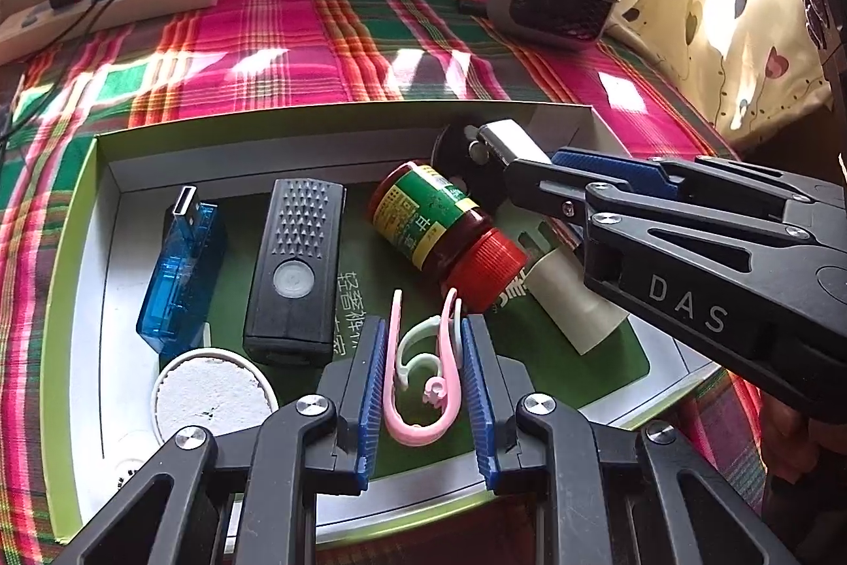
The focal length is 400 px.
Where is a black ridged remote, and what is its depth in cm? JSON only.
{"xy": [297, 263], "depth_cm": 12.2}
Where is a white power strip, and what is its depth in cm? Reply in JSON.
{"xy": [114, 14], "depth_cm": 23.2}
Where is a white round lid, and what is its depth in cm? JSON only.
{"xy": [212, 394], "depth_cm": 8.1}
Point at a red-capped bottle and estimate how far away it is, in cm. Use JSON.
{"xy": [441, 231], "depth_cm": 13.2}
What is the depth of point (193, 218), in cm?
11.8
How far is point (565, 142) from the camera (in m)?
0.22
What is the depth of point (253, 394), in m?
0.08
